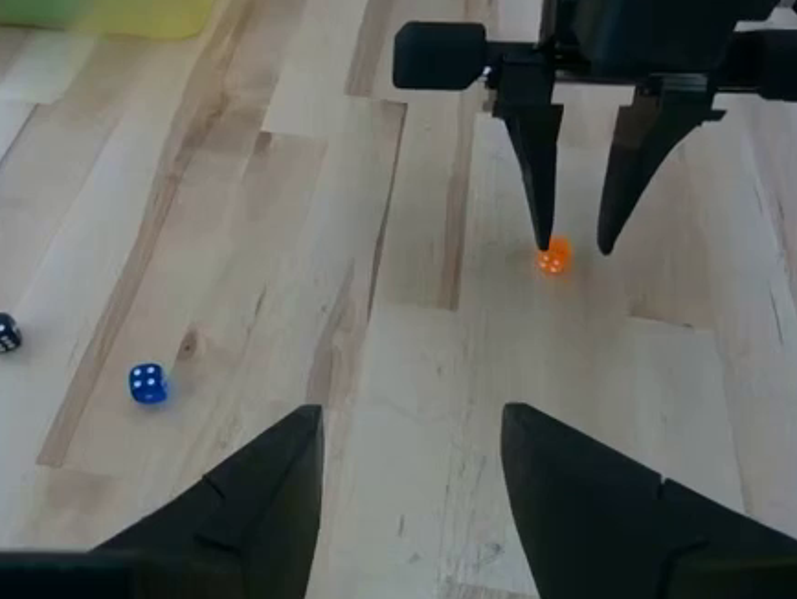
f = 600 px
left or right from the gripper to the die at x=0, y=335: Left.
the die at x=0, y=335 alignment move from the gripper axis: Left 17.8 centimetres, down 4.4 centimetres.
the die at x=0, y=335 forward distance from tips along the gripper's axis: 15.8 centimetres.
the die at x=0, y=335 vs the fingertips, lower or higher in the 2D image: Higher.
